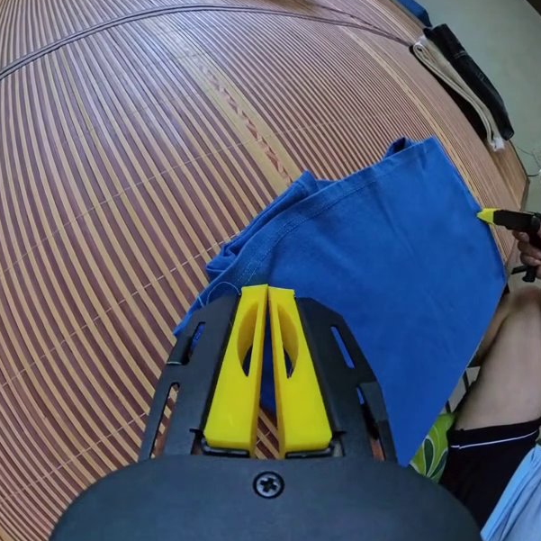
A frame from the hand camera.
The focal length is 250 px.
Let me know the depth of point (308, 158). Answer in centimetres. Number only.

32

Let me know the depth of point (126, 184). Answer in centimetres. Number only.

23

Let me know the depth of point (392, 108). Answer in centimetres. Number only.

47

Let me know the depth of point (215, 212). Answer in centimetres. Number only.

26

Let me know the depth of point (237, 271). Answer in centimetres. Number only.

22

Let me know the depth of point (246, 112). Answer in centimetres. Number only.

30

